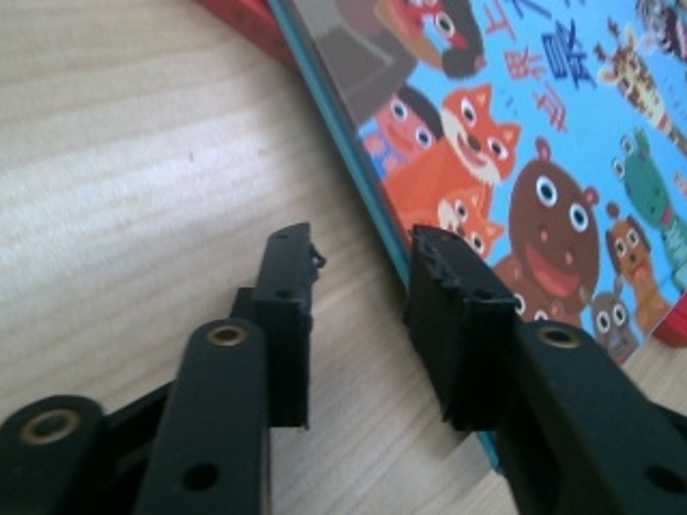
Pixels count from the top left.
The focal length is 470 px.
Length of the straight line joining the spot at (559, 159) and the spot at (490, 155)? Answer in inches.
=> 1.5 inches.
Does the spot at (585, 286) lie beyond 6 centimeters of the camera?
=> Yes.
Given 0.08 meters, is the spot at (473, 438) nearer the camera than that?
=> No.
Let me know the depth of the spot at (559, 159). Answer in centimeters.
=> 15.8 centimeters.
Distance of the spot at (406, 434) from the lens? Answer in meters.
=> 0.127 meters.
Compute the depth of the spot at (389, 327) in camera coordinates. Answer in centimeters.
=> 13.2 centimeters.
